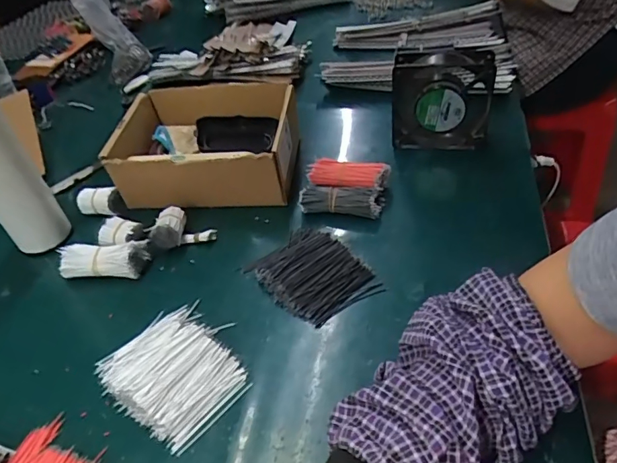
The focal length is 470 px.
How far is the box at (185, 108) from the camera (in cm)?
63.0
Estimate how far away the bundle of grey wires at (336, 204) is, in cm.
56.9
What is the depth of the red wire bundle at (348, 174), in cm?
58.6
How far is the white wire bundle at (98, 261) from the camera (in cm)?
53.2
